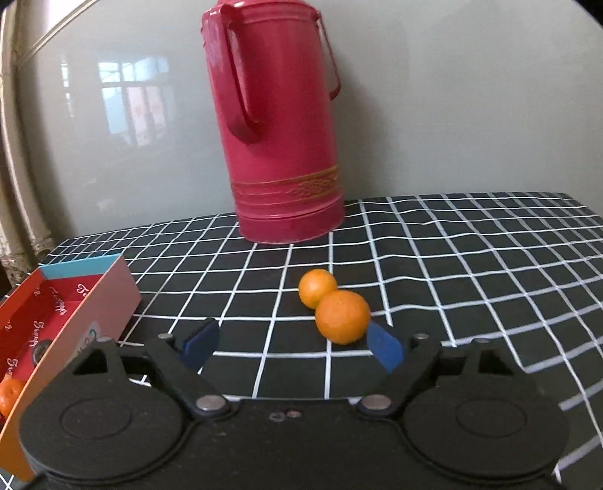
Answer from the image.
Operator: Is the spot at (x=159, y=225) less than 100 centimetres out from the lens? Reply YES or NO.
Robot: YES
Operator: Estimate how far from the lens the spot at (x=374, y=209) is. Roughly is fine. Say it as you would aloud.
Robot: thirty-eight centimetres
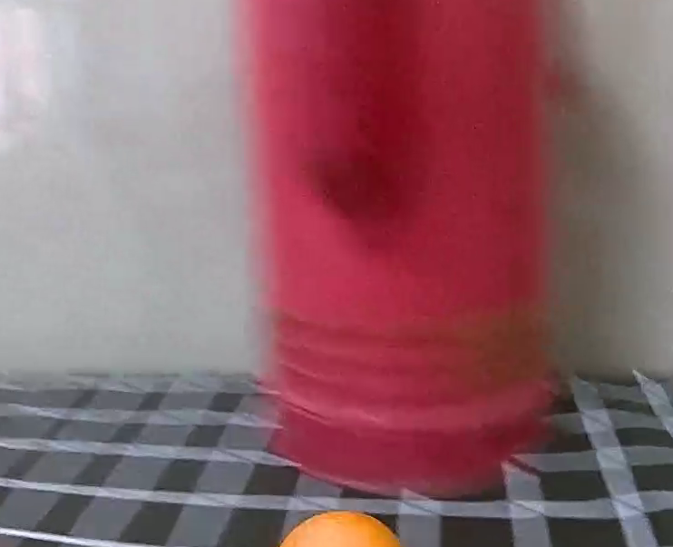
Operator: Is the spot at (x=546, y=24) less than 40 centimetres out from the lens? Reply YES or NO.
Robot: YES
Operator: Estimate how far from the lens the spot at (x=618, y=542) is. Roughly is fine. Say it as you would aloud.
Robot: twenty-four centimetres
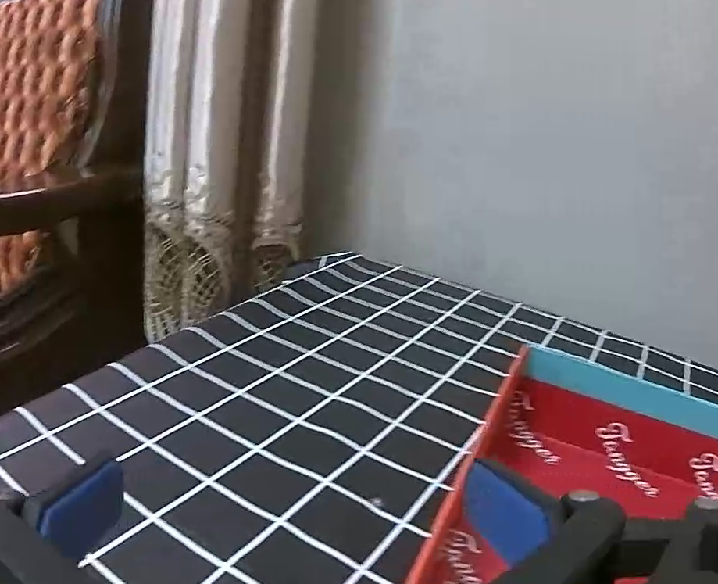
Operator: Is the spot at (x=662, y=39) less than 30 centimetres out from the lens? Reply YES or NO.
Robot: NO
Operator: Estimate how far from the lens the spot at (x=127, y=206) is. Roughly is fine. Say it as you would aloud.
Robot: sixty-eight centimetres
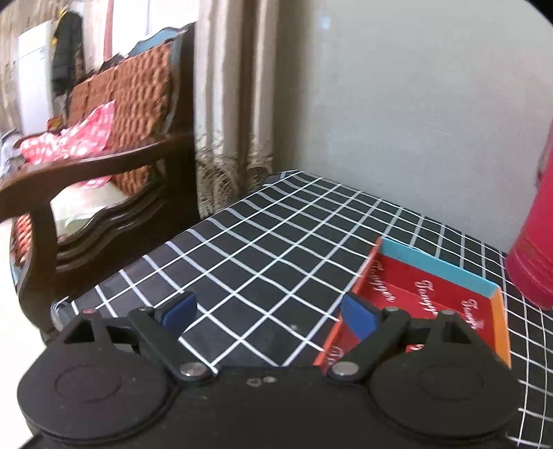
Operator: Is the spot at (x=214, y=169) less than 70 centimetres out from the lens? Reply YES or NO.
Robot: YES
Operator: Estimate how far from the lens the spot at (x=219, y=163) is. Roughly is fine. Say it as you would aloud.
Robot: fifty-three centimetres
